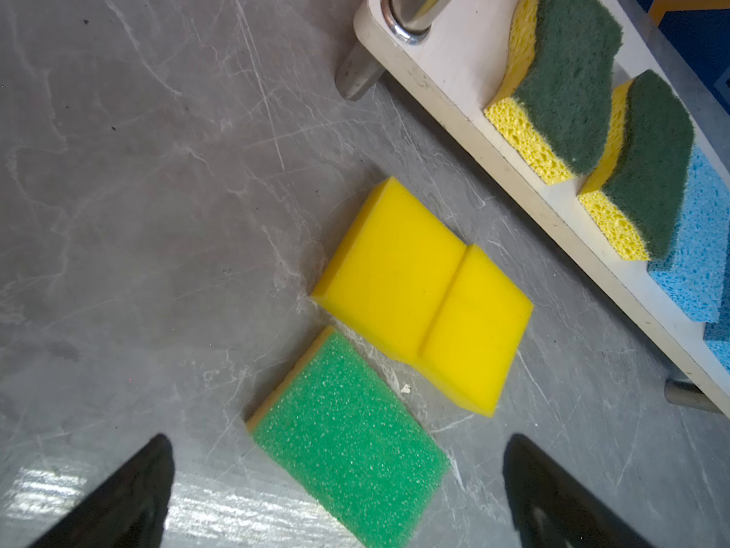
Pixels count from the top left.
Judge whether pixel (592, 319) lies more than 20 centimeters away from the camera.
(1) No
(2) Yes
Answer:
(2)
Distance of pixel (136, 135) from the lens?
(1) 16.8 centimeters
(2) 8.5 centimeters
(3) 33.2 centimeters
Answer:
(1)
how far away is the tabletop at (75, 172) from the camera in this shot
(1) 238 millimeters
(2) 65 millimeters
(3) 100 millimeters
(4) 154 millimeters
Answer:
(4)
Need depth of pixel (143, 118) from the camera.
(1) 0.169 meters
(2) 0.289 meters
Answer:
(1)
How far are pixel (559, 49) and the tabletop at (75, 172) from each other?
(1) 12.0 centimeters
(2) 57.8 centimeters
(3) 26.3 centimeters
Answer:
(3)
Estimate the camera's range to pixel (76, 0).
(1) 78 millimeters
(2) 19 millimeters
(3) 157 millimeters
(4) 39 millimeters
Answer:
(3)
